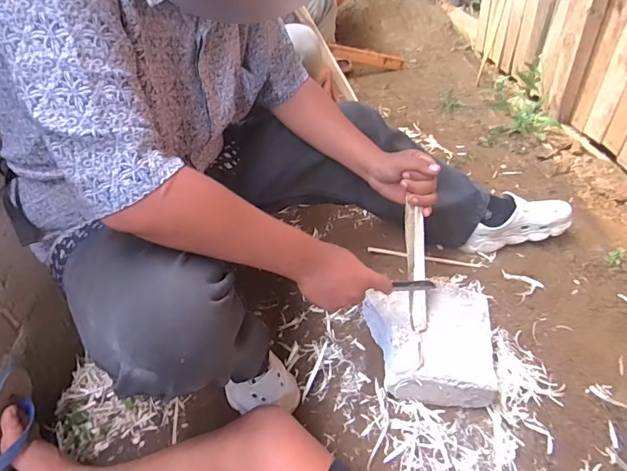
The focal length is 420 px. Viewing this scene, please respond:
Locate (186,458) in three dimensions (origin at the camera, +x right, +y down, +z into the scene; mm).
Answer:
(-176, 308, 585)

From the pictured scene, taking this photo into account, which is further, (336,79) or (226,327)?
(336,79)

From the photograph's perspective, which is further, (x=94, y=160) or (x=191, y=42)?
(x=191, y=42)

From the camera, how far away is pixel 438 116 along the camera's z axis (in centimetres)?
174.1

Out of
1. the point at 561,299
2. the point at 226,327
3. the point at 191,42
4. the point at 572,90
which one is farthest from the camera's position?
the point at 572,90

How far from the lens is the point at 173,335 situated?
0.42 meters

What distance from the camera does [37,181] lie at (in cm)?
61.7

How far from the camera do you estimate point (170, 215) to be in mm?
454

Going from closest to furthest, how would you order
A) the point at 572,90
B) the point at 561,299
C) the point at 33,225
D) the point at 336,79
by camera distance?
the point at 33,225, the point at 561,299, the point at 336,79, the point at 572,90

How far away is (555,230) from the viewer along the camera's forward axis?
1025 millimetres

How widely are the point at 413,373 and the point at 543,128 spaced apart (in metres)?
1.29

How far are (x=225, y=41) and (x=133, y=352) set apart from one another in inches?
18.26

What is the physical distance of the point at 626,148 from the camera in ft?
4.44

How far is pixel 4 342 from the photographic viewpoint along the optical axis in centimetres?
72.2

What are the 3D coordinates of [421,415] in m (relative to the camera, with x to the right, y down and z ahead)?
(0.166, 0.276, 0.657)

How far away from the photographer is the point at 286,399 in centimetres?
72.5

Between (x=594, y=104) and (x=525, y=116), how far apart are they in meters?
0.21

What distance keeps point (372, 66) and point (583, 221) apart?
4.574ft

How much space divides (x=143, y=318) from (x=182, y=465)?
294mm

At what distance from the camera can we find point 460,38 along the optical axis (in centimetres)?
238.0

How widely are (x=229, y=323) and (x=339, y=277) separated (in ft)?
0.54

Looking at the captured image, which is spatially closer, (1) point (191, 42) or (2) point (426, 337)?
(1) point (191, 42)

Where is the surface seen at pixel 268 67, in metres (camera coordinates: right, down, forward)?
(-0.077, -0.287, 0.727)
